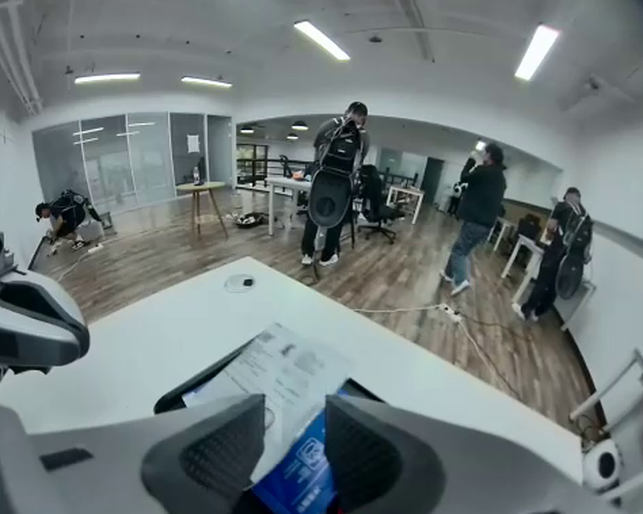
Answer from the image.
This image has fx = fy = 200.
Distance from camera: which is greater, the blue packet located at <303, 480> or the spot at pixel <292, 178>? The spot at pixel <292, 178>.
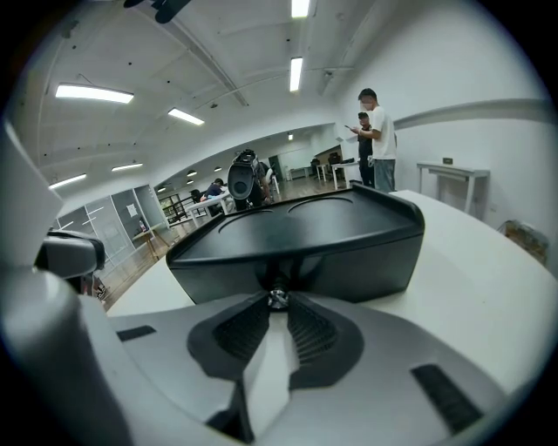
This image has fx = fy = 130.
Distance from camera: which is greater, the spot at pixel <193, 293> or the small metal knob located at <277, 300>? The spot at pixel <193, 293>.
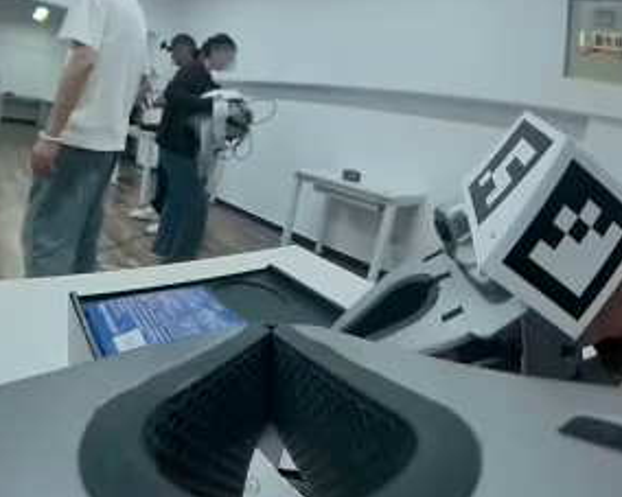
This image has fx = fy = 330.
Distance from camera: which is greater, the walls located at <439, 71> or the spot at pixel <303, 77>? The spot at pixel <303, 77>.
